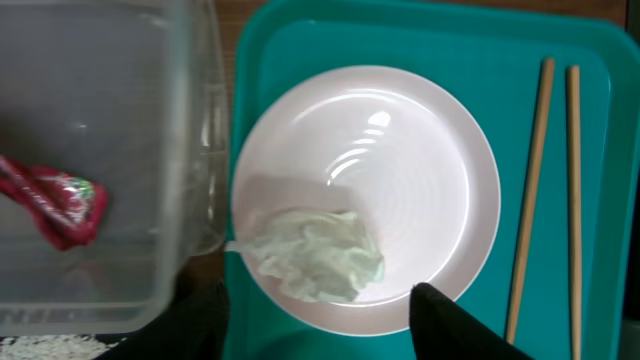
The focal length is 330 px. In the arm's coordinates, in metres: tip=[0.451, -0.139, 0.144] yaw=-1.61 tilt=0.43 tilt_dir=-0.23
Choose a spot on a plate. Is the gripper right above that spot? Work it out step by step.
Plate: pixel (367, 144)
Going straight down, the gripper lands at: (304, 224)
Offset right in the picture ≈ 0.047 m
Offset up in the picture ≈ 0.056 m
Picture right, in the arm's axes = (cos(yaw), sin(yaw)) = (cos(-1.61), sin(-1.61)) = (-0.039, -0.999)
Picture up, in the arm's axes = (-sin(yaw), cos(yaw)) = (0.999, -0.039)
Move = offset right * picture right + offset up * picture up = 0.047 * (-0.039, -0.999) + 0.056 * (0.999, -0.039) = (0.054, -0.049) m
New position = tip + move = (0.451, -0.139) + (0.054, -0.049) = (0.505, -0.188) m
Distance to move = sqrt(0.054^2 + (-0.049)^2) = 0.073 m
Lined up (within 0.02 m)? 0.073 >= 0.02, so no
